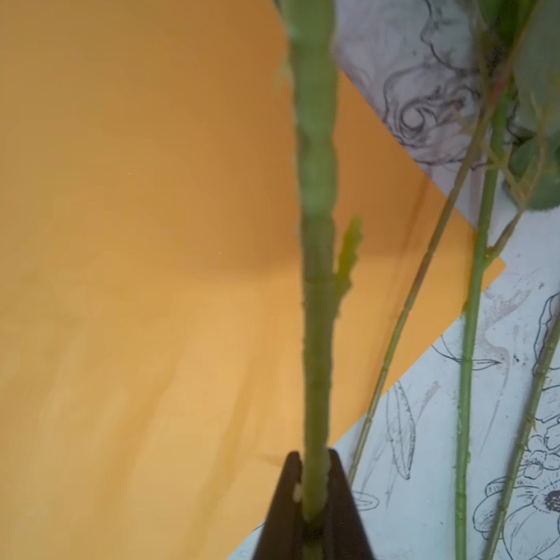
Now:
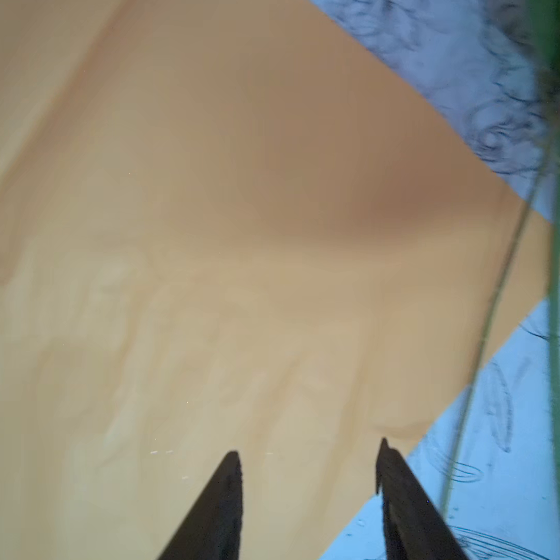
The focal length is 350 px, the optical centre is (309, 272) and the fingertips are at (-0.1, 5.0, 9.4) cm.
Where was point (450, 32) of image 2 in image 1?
out of view
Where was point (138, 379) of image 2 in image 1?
out of view
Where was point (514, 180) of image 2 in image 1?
[437, 173]
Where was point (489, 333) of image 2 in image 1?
[392, 359]
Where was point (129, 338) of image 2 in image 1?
out of view
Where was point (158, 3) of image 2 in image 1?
out of view
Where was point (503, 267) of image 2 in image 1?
[413, 284]
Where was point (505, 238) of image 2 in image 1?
[418, 251]
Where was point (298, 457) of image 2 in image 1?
[169, 491]
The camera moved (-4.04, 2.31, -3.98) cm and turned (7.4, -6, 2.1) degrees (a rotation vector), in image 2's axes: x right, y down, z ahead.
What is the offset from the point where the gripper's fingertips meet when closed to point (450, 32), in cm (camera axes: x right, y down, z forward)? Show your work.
In image 1: out of view, so can't triangulate
Depth ≈ 18.1 cm
Right of the camera ≈ 7.3 cm
Down from the camera ≈ -11.6 cm
From the fingertips = (right, down, depth) - fingertips = (7.3, -11.6, 18.1) - (-0.1, 5.0, 9.4) = (7.4, -16.6, 8.7) cm
Is that point where the fingertips would close? no
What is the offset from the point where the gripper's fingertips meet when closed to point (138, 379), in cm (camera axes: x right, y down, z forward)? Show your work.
In image 1: out of view, so can't triangulate
Depth ≈ 20.2 cm
Right of the camera ≈ -9.9 cm
Down from the camera ≈ 5.8 cm
From the fingertips = (right, down, depth) - fingertips = (-9.9, 5.8, 20.2) - (-0.1, 5.0, 9.4) = (-9.8, 0.8, 10.8) cm
Is that point where the fingertips would close? no
